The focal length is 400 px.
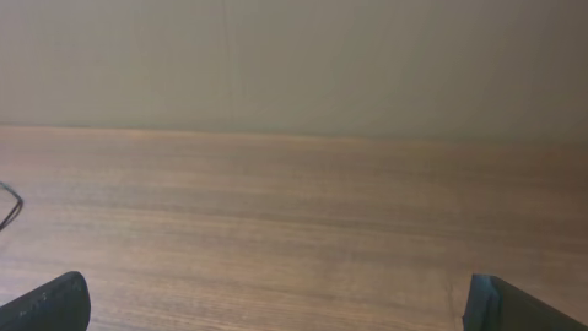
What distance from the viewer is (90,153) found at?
60.7 cm

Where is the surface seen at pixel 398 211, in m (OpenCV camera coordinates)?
(0.116, 0.051, 0.448)

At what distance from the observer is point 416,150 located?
0.581m

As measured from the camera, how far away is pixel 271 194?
48.8 centimetres

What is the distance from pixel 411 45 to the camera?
566mm

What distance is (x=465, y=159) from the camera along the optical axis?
548 millimetres

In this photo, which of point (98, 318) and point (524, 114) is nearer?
point (98, 318)

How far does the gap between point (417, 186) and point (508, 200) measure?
0.326ft

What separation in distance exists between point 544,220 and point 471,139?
0.674 ft

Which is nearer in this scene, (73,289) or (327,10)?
(73,289)

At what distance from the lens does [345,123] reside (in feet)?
2.088

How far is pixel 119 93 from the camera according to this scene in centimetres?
67.6

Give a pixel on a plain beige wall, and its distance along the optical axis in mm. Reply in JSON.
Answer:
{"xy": [287, 26], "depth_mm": 579}

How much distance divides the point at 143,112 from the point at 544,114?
63.7 centimetres

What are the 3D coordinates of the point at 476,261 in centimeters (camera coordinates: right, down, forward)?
(16.8, 8.8, 37.3)

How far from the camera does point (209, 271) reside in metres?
0.372

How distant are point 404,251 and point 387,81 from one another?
0.296 m

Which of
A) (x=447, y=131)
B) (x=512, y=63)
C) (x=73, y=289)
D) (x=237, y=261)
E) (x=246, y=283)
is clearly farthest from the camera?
(x=447, y=131)
